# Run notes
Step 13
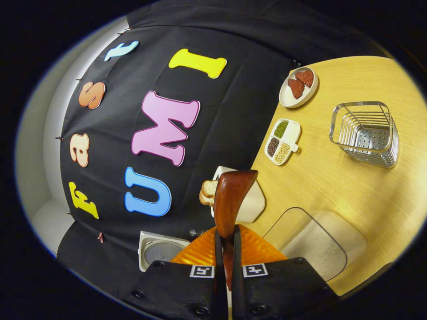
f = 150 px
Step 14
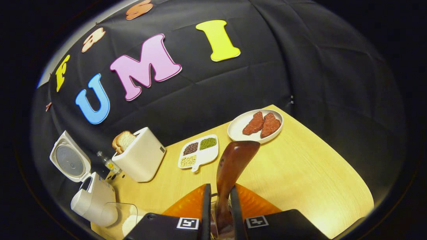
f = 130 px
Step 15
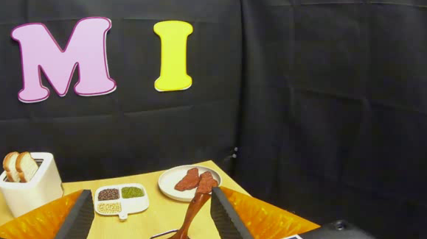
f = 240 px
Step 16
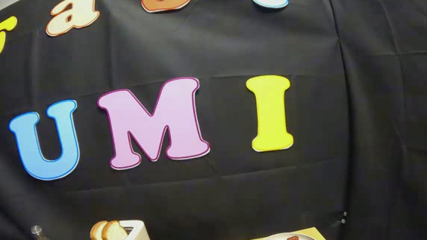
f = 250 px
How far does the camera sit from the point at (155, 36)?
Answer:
About 816 mm.
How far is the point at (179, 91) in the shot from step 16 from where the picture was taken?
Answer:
About 821 mm.
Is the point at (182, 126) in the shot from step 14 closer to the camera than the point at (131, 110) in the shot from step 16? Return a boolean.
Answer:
True
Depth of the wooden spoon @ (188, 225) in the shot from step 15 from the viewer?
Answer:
About 416 mm.
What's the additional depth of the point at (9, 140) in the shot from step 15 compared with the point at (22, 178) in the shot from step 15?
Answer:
About 186 mm.
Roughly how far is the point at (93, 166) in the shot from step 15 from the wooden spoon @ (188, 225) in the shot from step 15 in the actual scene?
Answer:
About 593 mm.
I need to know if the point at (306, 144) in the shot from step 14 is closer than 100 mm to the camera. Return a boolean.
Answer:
False
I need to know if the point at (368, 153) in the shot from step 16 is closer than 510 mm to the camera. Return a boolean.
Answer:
False
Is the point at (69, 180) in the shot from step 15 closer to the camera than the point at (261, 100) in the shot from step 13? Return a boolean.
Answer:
False
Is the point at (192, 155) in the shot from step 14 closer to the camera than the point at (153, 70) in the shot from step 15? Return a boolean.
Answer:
True
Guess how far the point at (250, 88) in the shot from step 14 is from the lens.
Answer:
About 654 mm.
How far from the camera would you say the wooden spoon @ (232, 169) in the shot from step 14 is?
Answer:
About 95 mm.
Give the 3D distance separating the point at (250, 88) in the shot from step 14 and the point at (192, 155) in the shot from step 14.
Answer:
About 493 mm.
